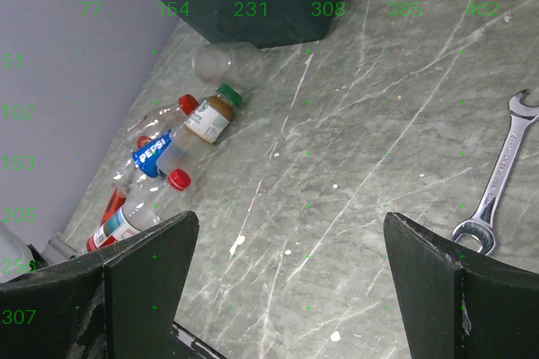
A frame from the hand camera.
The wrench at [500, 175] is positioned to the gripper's right.
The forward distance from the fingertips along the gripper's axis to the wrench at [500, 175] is 109mm.
